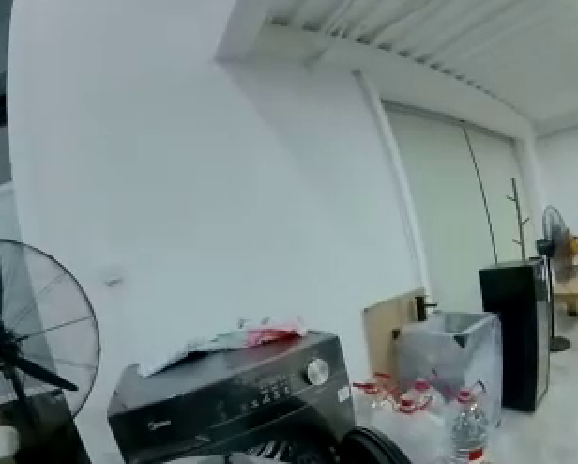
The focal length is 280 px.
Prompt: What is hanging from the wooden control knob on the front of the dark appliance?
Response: The knob is silver, not wooden, and nothing hangs from it.

Prompt: Could you check which is nearer to the camera, the surface at 395,307 or the surface at 209,301?
Response: The surface at 209,301.

Prompt: Could you work out the distance between the machine near 231,380 and the surface at 209,301, in centimeters? Spell it out.
Response: Seventy-seven centimetres.

Prompt: In this picture, how far from the camera is the machine near 231,380, in centimeters? Spell it out.
Response: Fifty-three centimetres.

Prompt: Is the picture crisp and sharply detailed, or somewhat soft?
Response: The picture is somewhat soft, with fine details blurred.

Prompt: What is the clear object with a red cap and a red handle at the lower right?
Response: It is a large plastic bottle.

